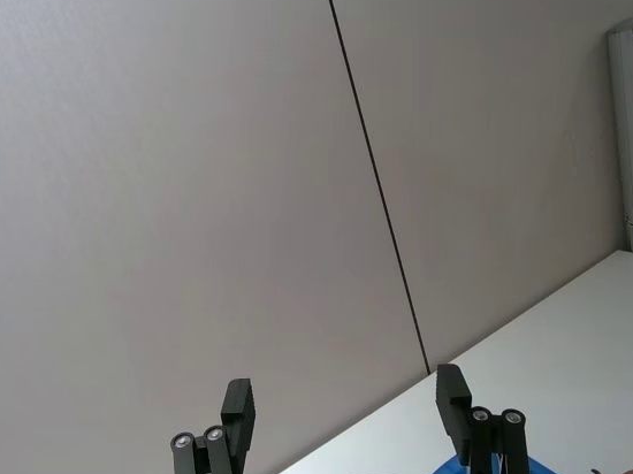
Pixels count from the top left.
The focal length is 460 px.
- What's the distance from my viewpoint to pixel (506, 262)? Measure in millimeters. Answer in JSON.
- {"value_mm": 646}
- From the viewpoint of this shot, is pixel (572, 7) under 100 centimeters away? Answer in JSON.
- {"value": true}
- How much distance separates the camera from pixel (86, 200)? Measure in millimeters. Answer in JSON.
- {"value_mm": 404}
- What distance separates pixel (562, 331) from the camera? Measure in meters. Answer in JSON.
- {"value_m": 0.599}
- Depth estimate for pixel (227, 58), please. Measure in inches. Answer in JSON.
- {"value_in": 17.3}
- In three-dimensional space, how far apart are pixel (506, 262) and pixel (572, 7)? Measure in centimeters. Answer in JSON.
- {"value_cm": 37.2}
